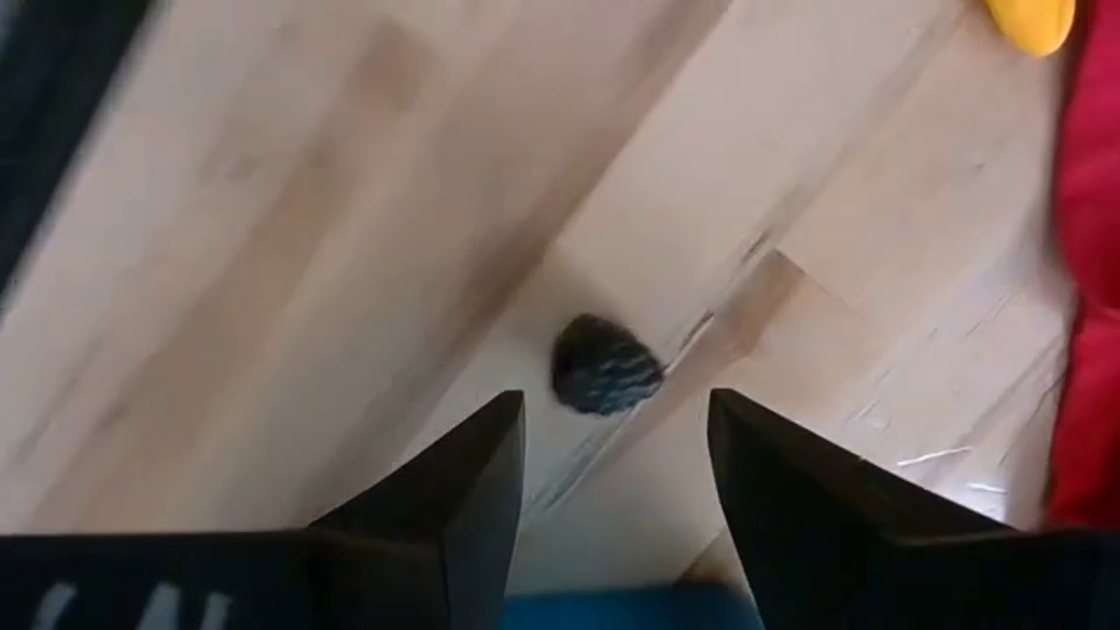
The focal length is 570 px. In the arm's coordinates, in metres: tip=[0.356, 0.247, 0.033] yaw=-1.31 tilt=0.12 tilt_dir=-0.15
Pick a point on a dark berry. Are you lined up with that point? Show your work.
Dark berry: pixel (608, 366)
Where the gripper would land: (614, 380)
Error right in the image ~ -0.001 m
Error up in the image ~ 0.003 m
Image right, in the arm's axes = (cos(yaw), sin(yaw)) = (cos(-1.31), sin(-1.31)) = (0.258, -0.966)
Image up, in the arm's axes = (-sin(yaw), cos(yaw)) = (0.966, 0.258)
Move = error right * image right + error up * image up = -0.001 * (0.258, -0.966) + 0.003 * (0.966, 0.258) = (0.003, 0.002) m
Goal = tip + move = (0.356, 0.247) + (0.003, 0.002) = (0.359, 0.249) m
Length of the move = sqrt(0.003**2 + 0.002**2) = 0.004 m
Lined up (within 0.02 m)? 0.004 < 0.02, so yes
